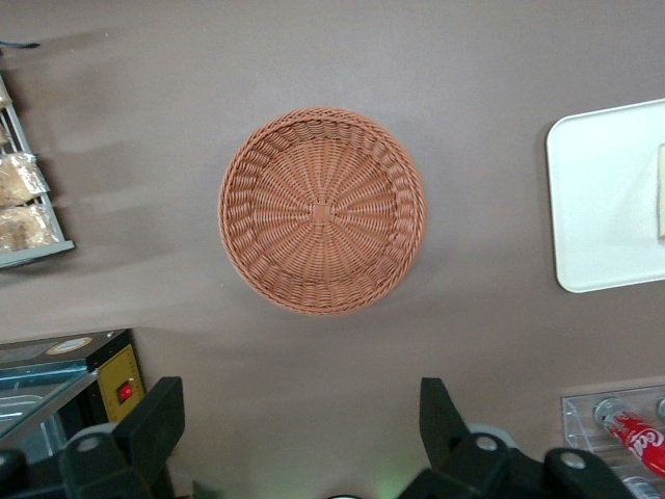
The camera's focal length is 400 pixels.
Q: How far would I have to move to get from the spot at pixel (360, 375) to the tray @ (603, 198) in a straight line?
A: 18.2 in.
Q: From the camera, how far is the spot at pixel (242, 474)?
A: 27.8 in.
Q: How far do you reckon the basket @ (321, 210) is from the spot at pixel (470, 277)?
A: 10.0 in.
Q: What's the z-distance of the tray @ (603, 198) from the camera?
A: 23.5 in.
Q: Between the spot at pixel (267, 247) and the spot at pixel (616, 239), how far is it?
A: 20.9 in.
Q: depth of the spot at pixel (616, 239)
A: 23.9 in.
Q: How far back from the lens is the basket @ (321, 210)?
A: 24.0 in.
Q: Does the spot at pixel (527, 439) sit beyond the 20 in mark from the camera? Write 1 for yes and 0 for no.
A: 1
